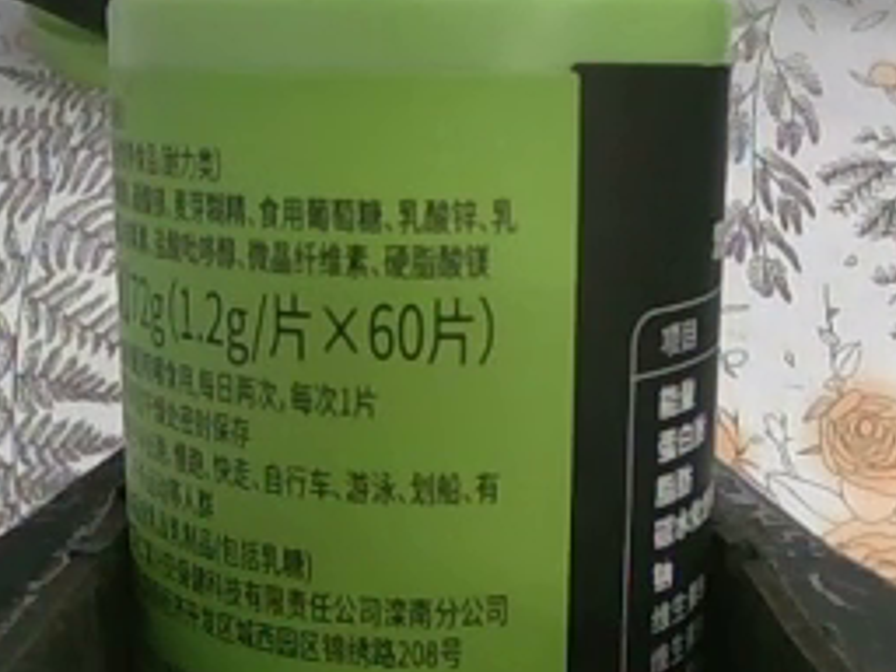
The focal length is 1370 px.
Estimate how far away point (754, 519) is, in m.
0.12
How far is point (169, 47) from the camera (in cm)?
9.4
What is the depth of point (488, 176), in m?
0.09
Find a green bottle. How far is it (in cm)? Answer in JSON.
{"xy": [418, 47], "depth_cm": 8.7}
